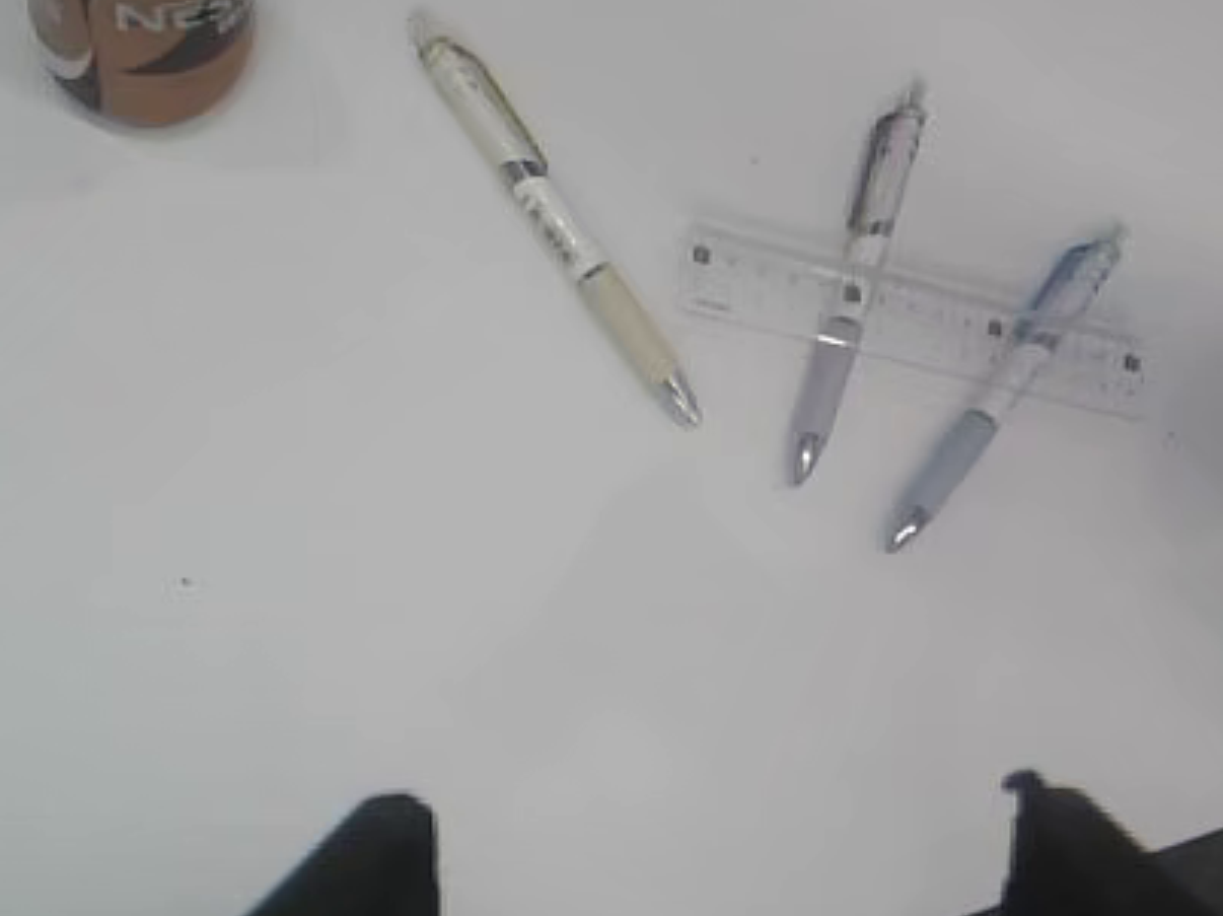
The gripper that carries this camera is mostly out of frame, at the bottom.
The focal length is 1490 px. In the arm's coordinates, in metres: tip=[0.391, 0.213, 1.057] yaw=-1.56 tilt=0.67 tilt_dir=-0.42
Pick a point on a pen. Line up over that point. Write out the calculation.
Pen: pixel (463, 80)
Where the gripper would land: (356, 870)
Offset right in the picture ≈ 0.017 m
Offset up in the picture ≈ 0.230 m
Picture right, in the arm's axes = (cos(yaw), sin(yaw)) = (cos(-1.56), sin(-1.56)) = (0.011, -1.000)
Picture up, in the arm's axes = (-sin(yaw), cos(yaw)) = (1.000, 0.011)
Move = offset right × picture right + offset up × picture up = 0.017 × (0.011, -1.000) + 0.230 × (1.000, 0.011) = (0.230, -0.014) m
New position = tip + move = (0.391, 0.213) + (0.230, -0.014) = (0.621, 0.199) m
Distance to move = √(0.230² + (-0.014)²) = 0.230 m
Lined up to begin with (within 0.02 m)? 0.230 ≥ 0.02, so no
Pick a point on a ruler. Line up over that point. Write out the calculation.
Ruler: pixel (746, 281)
Where the gripper would land: (356, 870)
Offset right in the picture ≈ 0.109 m
Offset up in the picture ≈ 0.180 m
Picture right, in the arm's axes = (cos(yaw), sin(yaw)) = (cos(-1.56), sin(-1.56)) = (0.011, -1.000)
Picture up, in the arm's axes = (-sin(yaw), cos(yaw)) = (1.000, 0.011)
Move = offset right × picture right + offset up × picture up = 0.109 × (0.011, -1.000) + 0.180 × (1.000, 0.011) = (0.181, -0.107) m
New position = tip + move = (0.391, 0.213) + (0.181, -0.107) = (0.572, 0.106) m
Distance to move = √(0.181² + (-0.107)²) = 0.210 m
Lined up to begin with (within 0.02 m)? 0.210 ≥ 0.02, so no
